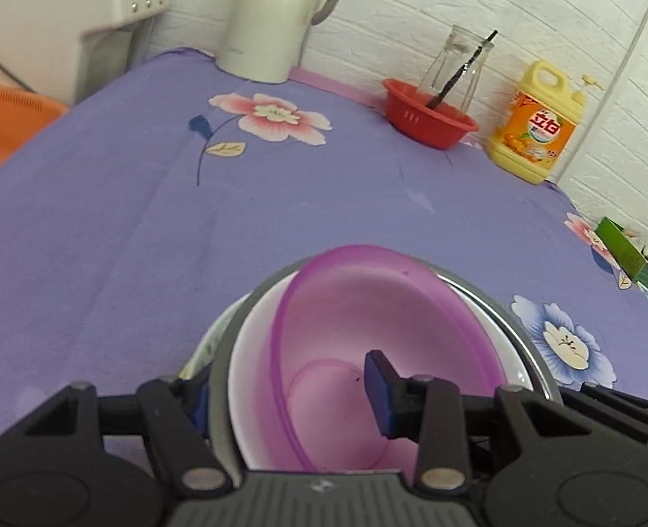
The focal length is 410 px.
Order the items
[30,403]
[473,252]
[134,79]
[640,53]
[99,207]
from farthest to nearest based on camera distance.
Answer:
[640,53] > [134,79] > [473,252] > [99,207] > [30,403]

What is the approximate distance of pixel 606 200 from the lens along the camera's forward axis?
896mm

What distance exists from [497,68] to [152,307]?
789mm

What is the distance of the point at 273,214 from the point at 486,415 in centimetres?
26.7

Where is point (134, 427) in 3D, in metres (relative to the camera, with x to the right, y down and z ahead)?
(-0.047, 0.041, 0.089)

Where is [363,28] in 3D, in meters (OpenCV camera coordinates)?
(0.073, -0.439, 0.673)

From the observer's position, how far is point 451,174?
574 mm

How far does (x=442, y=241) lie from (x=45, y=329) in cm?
35.5

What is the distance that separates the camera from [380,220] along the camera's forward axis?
38.9 cm

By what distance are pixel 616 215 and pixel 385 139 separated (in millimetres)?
804

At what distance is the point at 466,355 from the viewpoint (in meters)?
0.156

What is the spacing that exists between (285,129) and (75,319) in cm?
35.5

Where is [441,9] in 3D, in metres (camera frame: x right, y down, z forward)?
(0.221, -0.480, 0.642)

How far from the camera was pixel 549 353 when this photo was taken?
1.062 ft

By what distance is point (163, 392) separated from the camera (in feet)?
0.304

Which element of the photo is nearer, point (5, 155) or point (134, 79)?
point (134, 79)

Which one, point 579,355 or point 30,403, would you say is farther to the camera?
point 579,355

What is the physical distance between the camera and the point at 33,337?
0.564ft

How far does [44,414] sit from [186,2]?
2.576 ft

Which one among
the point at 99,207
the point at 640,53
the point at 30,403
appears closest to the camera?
the point at 30,403

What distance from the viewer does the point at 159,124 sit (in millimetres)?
382

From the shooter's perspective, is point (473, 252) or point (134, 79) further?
point (134, 79)

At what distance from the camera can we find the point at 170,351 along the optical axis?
203 mm
